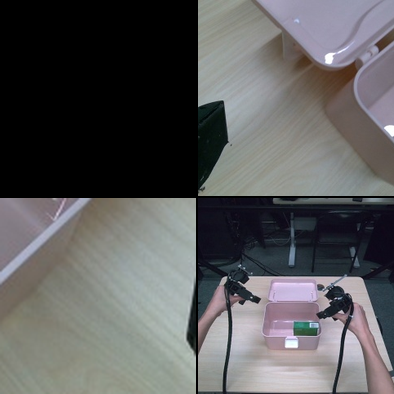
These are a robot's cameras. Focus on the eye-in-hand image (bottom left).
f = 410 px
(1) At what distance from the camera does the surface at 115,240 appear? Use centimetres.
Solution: 26.6cm
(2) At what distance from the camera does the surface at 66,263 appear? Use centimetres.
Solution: 25.8cm
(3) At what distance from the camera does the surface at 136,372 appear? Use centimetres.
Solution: 25.7cm
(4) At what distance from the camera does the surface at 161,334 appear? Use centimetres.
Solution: 26.2cm
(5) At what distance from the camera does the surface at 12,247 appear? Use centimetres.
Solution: 25.3cm
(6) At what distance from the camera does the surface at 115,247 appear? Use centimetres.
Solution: 26.5cm
